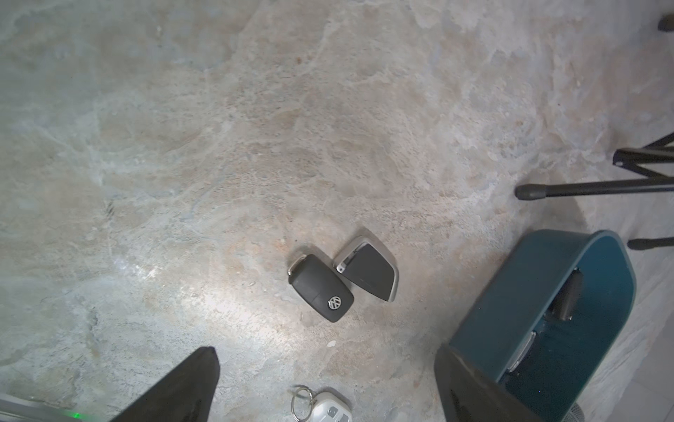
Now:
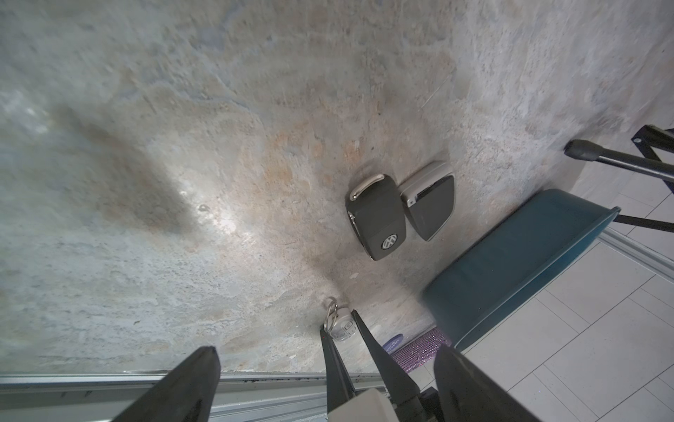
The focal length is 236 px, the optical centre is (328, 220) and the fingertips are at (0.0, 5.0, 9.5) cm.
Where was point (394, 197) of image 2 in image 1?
[319, 267]
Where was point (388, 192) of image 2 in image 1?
[311, 265]
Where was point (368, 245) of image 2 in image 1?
[316, 308]
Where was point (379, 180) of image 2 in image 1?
[303, 259]
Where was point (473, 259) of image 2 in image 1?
[477, 318]
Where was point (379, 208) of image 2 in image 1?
[310, 277]
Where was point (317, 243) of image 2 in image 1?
[280, 313]
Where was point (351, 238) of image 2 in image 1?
[310, 307]
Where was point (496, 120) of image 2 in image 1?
[400, 198]
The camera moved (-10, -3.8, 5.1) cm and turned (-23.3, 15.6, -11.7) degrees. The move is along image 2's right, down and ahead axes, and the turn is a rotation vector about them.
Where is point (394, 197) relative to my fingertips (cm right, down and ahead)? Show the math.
Same point in image 1: (319, 267)
Lens distortion: small
With the camera's turn undone = (319, 267) rotated by (23.3, -15.6, 11.7) degrees = (252, 160)
Parallax in x = 252 − 394 = -142 px
Pixels from centre = 252 − 328 = -76 px
Depth = (focal length × move right − pixels from centre × move ahead) / parallax = (236 × (-10) − (-76) × 5.1) / (-142) = (-2360 − (-387.6)) / (-142) = -1972.4 / (-142) = 13.9 cm
Right of the camera = (x − centre x) × depth / focal length = (394 − 328) × 13.9 / 236 = 3.9 cm
Down from the camera = (y − centre y) × depth / focal length = (197 − 220) × 13.9 / 236 = -1.4 cm
Offset = (right, down, depth) − fingertips = (3.9, -1.4, 13.9) − (0.0, 5.0, 9.5) = (3.9, -6.4, 4.4) cm
Between the fingers? no
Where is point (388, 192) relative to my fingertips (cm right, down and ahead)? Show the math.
Same point in image 1: (311, 265)
Lens distortion: small
With the camera's turn undone = (311, 265) rotated by (23.3, -15.6, 11.7) degrees = (243, 156)
Parallax in x = 243 − 388 = -145 px
Pixels from centre = 243 − 328 = -85 px
Depth = (focal length × move right − pixels from centre × move ahead) / parallax = (236 × (-10) − (-85) × 5.1) / (-145) = (-2360 − (-433.5)) / (-145) = -1926.5 / (-145) = 13.3 cm
Right of the camera = (x − centre x) × depth / focal length = (388 − 328) × 13.3 / 236 = 3.4 cm
Down from the camera = (y − centre y) × depth / focal length = (192 − 220) × 13.3 / 236 = -1.6 cm
Offset = (right, down, depth) − fingertips = (3.4, -1.6, 13.3) − (0.0, 5.0, 9.5) = (3.4, -6.6, 3.8) cm
Between the fingers? no
